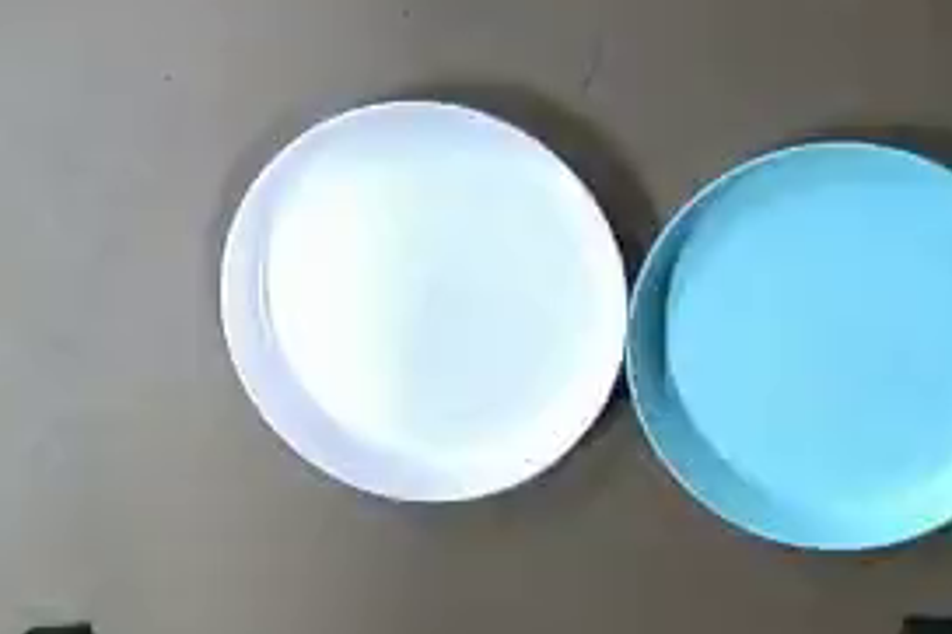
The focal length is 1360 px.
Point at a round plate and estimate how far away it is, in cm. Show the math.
Position in the image: (421, 271)
Edges: (222, 301), (624, 301)
Size in the image = 624 - 222 = 402 px
True size: about 18.2 cm
Depth = focal length * true size / size in the image = 1360 * 18.2 / 402 = 61.6 cm
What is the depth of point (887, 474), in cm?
60.8
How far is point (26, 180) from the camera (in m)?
0.631
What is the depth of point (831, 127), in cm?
58.7
